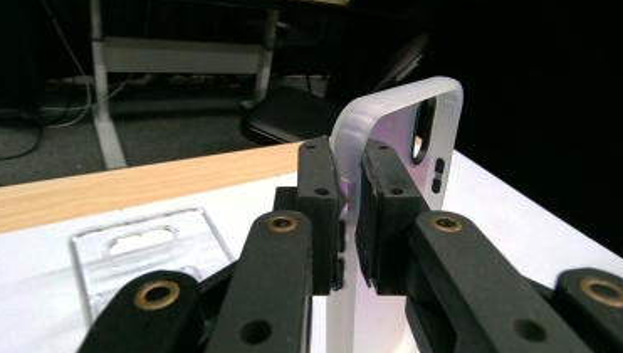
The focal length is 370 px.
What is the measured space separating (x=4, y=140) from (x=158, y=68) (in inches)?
25.60

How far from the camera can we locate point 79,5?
63.86 inches

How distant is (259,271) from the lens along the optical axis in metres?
0.062

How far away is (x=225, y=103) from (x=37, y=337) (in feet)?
6.406

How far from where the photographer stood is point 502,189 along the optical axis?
0.636m

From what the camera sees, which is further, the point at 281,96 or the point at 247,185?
the point at 281,96

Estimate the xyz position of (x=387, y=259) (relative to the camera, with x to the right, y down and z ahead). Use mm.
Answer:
(18, 19, 85)

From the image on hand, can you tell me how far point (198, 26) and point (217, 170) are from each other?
1.679 m

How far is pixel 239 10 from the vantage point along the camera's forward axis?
1.995 m

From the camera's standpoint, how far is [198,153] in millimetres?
1651

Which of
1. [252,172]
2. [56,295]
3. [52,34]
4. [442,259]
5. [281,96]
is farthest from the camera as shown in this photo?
[52,34]

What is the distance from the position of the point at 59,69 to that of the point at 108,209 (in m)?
1.724

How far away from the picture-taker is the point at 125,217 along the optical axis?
0.383m

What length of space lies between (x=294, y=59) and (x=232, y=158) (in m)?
2.071

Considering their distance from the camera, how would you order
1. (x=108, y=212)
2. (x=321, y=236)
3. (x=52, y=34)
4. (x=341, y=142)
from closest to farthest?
(x=321, y=236) → (x=341, y=142) → (x=108, y=212) → (x=52, y=34)

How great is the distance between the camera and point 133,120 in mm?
1752

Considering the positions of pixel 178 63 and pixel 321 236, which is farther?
pixel 178 63

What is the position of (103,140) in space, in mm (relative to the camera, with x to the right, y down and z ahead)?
(-861, -150, 1520)

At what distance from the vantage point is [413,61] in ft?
2.800

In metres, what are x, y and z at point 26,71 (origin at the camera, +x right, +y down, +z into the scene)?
(-1.042, -0.384, 1.339)

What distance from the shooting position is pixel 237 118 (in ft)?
6.571

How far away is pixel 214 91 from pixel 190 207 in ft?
6.298
